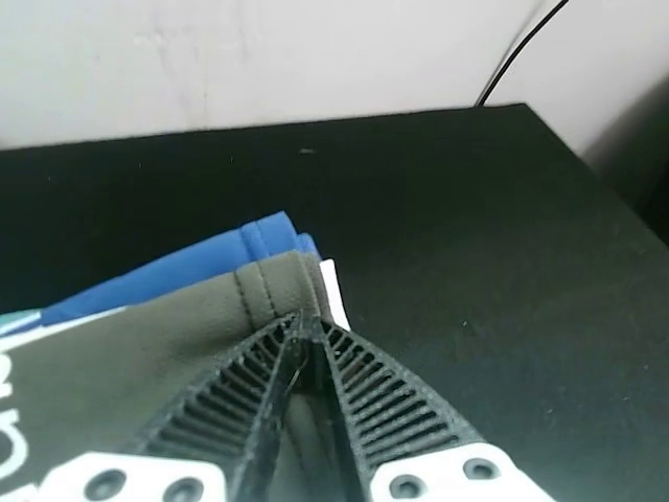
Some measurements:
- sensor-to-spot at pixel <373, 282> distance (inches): 8.8
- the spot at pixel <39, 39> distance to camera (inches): 8.1
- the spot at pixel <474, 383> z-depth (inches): 7.9
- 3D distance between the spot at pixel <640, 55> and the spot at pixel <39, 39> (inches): 17.7
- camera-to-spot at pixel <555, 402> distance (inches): 7.9
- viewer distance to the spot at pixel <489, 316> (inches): 8.8
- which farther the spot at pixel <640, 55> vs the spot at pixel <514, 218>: spot at pixel <640, 55>
